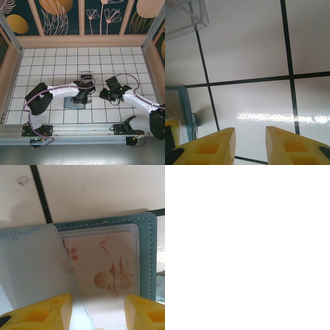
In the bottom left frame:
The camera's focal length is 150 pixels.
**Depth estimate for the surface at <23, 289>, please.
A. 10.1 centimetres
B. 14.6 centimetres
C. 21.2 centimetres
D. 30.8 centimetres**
A. 10.1 centimetres

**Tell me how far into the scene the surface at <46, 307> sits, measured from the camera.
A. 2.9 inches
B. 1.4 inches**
A. 2.9 inches

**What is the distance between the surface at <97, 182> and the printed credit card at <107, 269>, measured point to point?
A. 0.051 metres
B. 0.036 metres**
A. 0.051 metres

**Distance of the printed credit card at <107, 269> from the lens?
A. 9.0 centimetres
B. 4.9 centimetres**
A. 9.0 centimetres

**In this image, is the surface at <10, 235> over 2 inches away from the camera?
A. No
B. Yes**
B. Yes

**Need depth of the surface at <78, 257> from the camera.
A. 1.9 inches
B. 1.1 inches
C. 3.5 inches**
C. 3.5 inches

